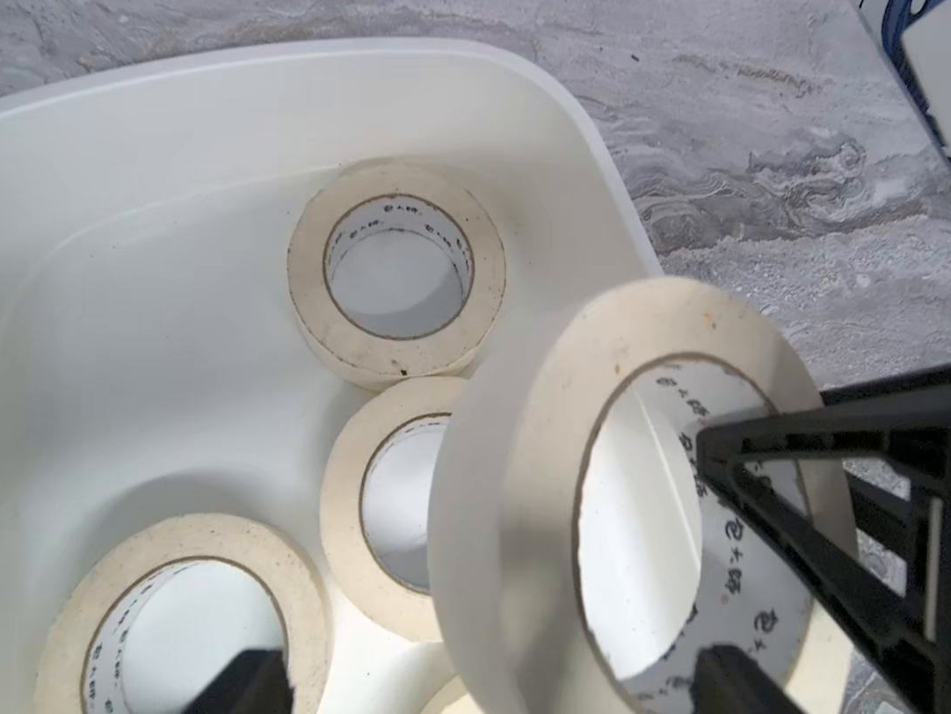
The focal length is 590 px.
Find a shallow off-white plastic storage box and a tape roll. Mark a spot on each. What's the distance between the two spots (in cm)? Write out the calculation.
Shallow off-white plastic storage box: pixel (78, 381), depth ≈ 30.4 cm
Tape roll: pixel (383, 198), depth ≈ 33.0 cm
Difference in the image plane ≈ 17.9 cm
Depth difference = 33.0 - 30.4 = 2.6 cm
Distance = sqrt(difference in the image plane^2 + depth difference^2) = sqrt(17.9^2 + 2.6^2) = 18.1 cm
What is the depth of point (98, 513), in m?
0.288
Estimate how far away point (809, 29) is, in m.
0.476
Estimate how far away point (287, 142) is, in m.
0.322
